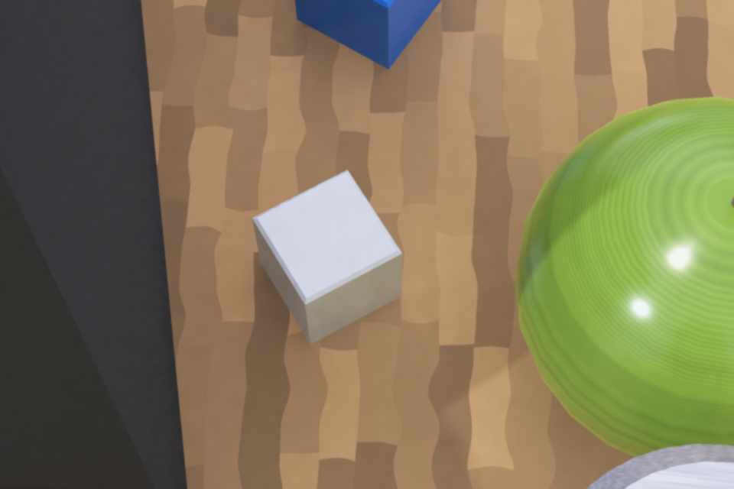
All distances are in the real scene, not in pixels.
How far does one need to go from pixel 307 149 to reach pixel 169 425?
0.094 meters

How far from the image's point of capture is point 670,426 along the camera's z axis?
12.01 inches

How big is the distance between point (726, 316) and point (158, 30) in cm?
18.7

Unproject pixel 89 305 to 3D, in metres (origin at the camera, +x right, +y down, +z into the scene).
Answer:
(-0.043, 0.009, 0.231)

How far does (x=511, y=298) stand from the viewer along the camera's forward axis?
1.222 feet

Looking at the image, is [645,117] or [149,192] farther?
[149,192]

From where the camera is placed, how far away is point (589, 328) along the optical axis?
305mm

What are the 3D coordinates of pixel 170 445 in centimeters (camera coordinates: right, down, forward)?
(-4.3, 4.4, 32.7)

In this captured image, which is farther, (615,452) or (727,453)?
(615,452)

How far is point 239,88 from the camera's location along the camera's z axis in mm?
401

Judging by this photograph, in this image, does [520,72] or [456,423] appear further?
[520,72]

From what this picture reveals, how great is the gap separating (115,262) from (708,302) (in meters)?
0.114

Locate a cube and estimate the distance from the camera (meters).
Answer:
(329, 256), 0.350 meters

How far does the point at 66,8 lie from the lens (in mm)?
253

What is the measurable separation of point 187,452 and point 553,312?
0.099 metres

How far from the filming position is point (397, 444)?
0.356 metres

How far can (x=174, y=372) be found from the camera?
361mm

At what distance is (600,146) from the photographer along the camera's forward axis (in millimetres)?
319
